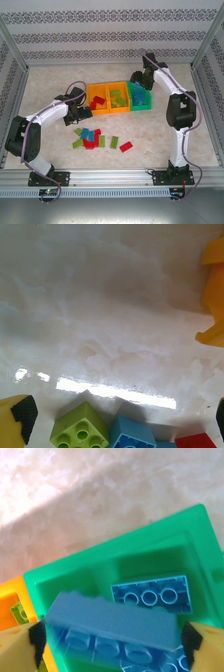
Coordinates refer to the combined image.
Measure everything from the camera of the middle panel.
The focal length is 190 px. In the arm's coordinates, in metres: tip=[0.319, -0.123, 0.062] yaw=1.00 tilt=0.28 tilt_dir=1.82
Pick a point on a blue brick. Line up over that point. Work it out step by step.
Blue brick: at (132, 437)
Going straight down, the gripper lands at: (113, 366)
Error right in the picture: about 0.011 m
Error up in the picture: about -0.047 m
Picture right, in the arm's axes = (cos(yaw), sin(yaw)) = (cos(1.00), sin(1.00)) = (0.540, 0.841)
Picture up, in the arm's axes = (-sin(yaw), cos(yaw)) = (-0.841, 0.540)
Move = error right * picture right + error up * picture up = 0.011 * (0.540, 0.841) + (-0.047) * (-0.841, 0.540) = (0.045, -0.016) m
New position = tip + move = (0.319, -0.123) + (0.045, -0.016) = (0.364, -0.139) m
Length of the move = sqrt(0.045^2 + (-0.016)^2) = 0.048 m
Lined up to begin with (within 0.02 m)? 0.048 >= 0.02, so no
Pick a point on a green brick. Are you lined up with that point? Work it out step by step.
Green brick: at (79, 432)
Going straight down, the gripper lands at: (113, 366)
Error right in the picture: about -0.027 m
Error up in the picture: about -0.041 m
Picture right, in the arm's axes = (cos(yaw), sin(yaw)) = (cos(1.00), sin(1.00)) = (0.540, 0.841)
Picture up, in the arm's axes = (-sin(yaw), cos(yaw)) = (-0.841, 0.540)
Move = error right * picture right + error up * picture up = -0.027 * (0.540, 0.841) + (-0.041) * (-0.841, 0.540) = (0.020, -0.045) m
New position = tip + move = (0.319, -0.123) + (0.020, -0.045) = (0.339, -0.168) m
Length of the move = sqrt(0.020^2 + (-0.045)^2) = 0.049 m
Lined up (within 0.02 m)? 0.049 >= 0.02, so no
